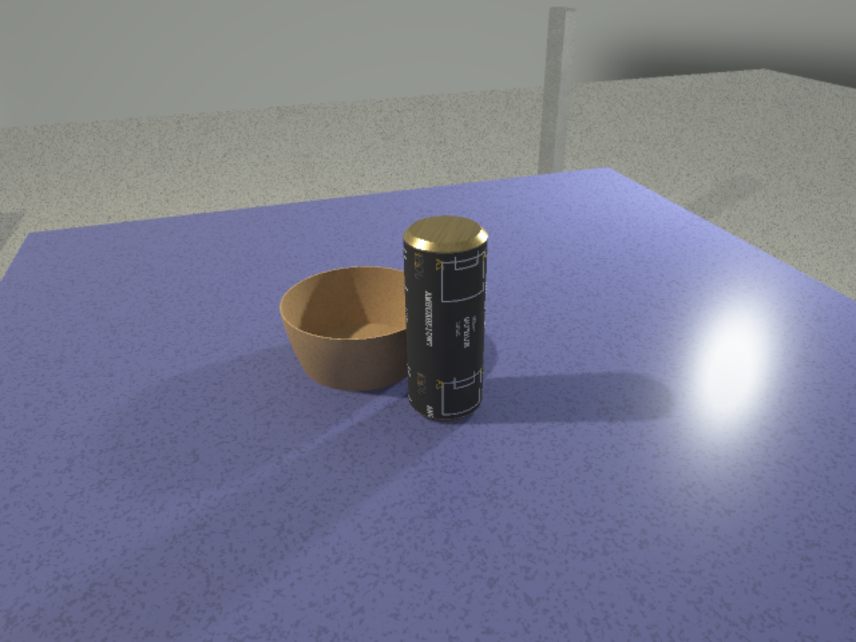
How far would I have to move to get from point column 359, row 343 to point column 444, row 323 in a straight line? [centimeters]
7.4
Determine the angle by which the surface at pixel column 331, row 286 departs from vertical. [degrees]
9
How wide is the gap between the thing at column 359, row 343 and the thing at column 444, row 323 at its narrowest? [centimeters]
0.5
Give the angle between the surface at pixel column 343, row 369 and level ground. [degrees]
76
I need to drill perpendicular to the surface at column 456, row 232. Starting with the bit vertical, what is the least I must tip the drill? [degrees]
0
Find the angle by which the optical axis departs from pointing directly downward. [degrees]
60
